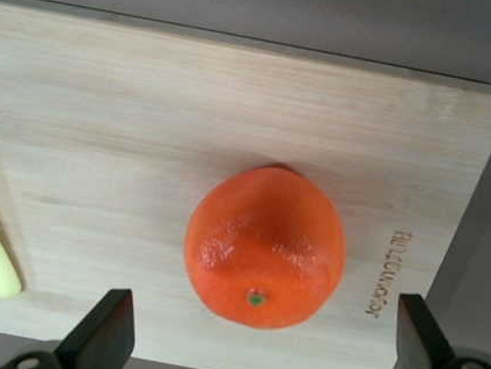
**Question:** Advance the TCP 2 inches along its approach direction: would it remain short of the orange? Reply YES or NO.
**Answer:** NO.

**Question:** In the wrist camera image, what side-to-side and up-down translation aligns the tool tip with the orange? Answer in a sentence.
**Answer:** The planar move that aligns the end effector with the orange is 0.1 inches to the left and 0.7 inches up.

